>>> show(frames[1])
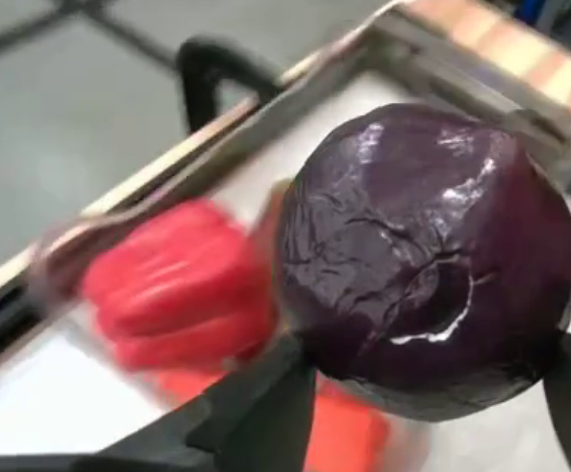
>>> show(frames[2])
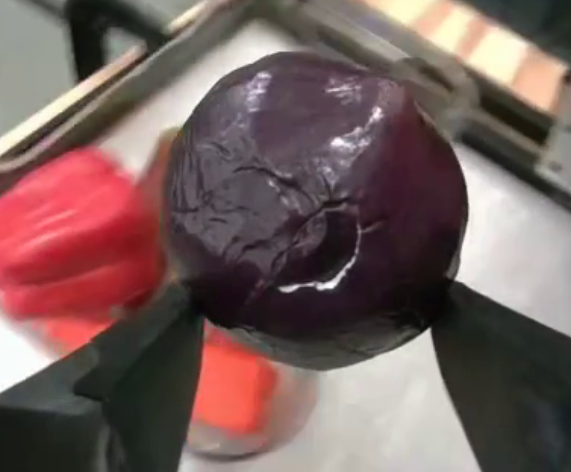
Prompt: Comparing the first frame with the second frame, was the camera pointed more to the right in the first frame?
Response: No.

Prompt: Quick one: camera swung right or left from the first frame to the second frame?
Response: Right.

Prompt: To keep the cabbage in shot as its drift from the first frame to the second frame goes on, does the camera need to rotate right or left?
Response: Left.

